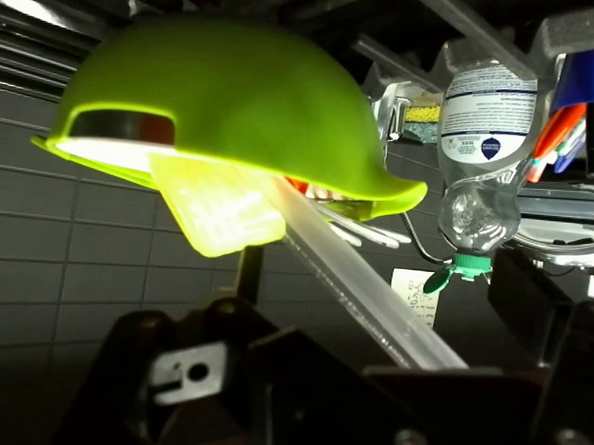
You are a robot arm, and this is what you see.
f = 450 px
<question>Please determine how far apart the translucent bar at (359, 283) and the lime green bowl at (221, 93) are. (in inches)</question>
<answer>About 3.7 inches</answer>
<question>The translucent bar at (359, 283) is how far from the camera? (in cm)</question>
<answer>About 17.1 centimetres</answer>
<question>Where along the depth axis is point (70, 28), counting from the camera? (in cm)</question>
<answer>About 28.8 centimetres</answer>
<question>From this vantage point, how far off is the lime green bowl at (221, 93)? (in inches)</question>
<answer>About 7.2 inches</answer>
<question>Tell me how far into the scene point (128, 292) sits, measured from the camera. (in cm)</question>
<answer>About 57.2 centimetres</answer>
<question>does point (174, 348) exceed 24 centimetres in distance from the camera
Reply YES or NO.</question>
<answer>NO</answer>
